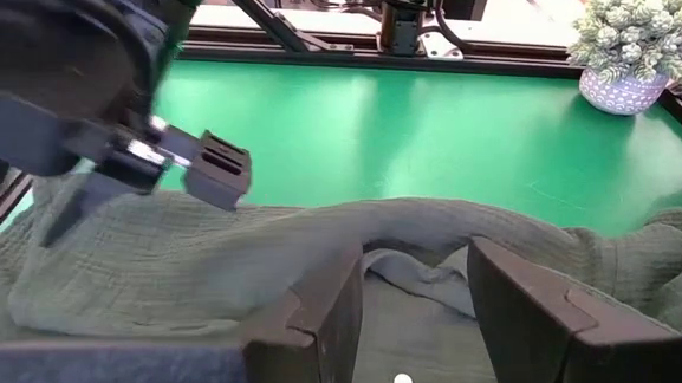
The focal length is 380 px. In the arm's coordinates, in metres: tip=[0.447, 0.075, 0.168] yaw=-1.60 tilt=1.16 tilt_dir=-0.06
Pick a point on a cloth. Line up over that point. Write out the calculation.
Cloth: at (169, 265)
Going straight down, the gripper lands: below the image
Gap right in the image ≈ -0.148 m
Gap up in the image ≈ 0.096 m
Image right, in the arm's axes = (cos(yaw), sin(yaw)) = (cos(-1.60), sin(-1.60)) = (-0.029, -1.000)
Image up, in the arm's axes = (-sin(yaw), cos(yaw)) = (1.000, -0.029)
Move = gap right × image right + gap up × image up = -0.148 × (-0.029, -1.000) + 0.096 × (1.000, -0.029) = (0.100, 0.145) m
New position = tip + move = (0.447, 0.075) + (0.100, 0.145) = (0.547, 0.220) m
Length of the move = √(0.100² + 0.145²) = 0.176 m
Lined up to begin with (within 0.02 m)? 0.176 ≥ 0.02, so no
